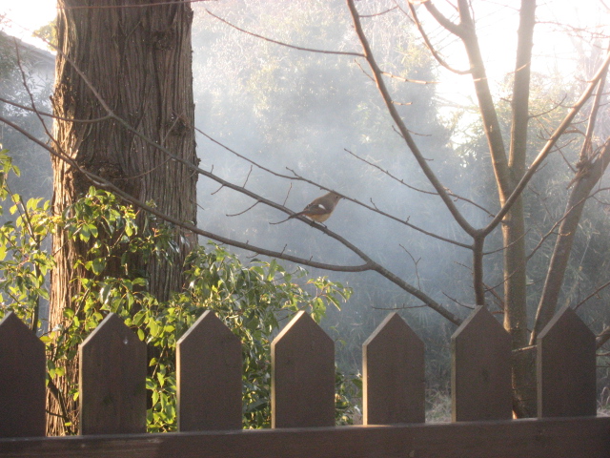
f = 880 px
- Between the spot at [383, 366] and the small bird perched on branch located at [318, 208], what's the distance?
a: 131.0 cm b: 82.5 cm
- b
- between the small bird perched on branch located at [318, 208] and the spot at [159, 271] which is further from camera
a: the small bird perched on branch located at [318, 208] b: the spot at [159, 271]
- a
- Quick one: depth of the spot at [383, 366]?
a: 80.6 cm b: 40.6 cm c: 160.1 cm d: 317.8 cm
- a
